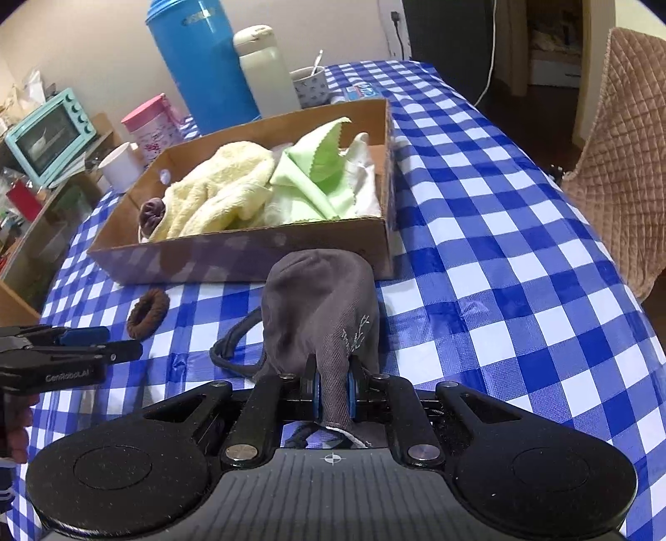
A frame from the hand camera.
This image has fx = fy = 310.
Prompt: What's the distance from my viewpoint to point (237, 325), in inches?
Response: Around 9.8 in.

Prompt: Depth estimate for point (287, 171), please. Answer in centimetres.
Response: The depth is 26.9 cm.

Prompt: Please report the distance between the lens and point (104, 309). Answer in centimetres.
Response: Somewhere near 31.6 cm.

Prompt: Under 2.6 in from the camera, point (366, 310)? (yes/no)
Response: No.

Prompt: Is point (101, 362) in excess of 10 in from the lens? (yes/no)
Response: No.

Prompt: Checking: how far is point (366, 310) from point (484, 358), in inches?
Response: Somewhere around 3.9 in.

